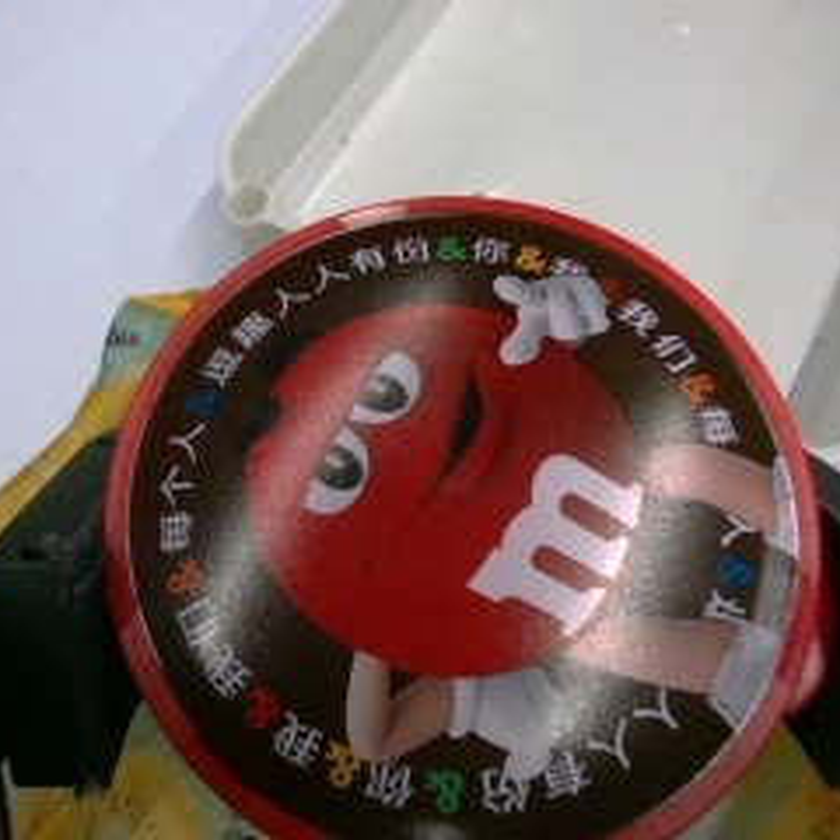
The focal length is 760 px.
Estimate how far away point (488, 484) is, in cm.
7.1
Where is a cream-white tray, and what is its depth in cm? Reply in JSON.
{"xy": [778, 134], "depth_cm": 26.4}
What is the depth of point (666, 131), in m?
0.270
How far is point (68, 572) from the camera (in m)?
0.068
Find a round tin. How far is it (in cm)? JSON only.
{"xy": [463, 509], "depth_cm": 7.1}
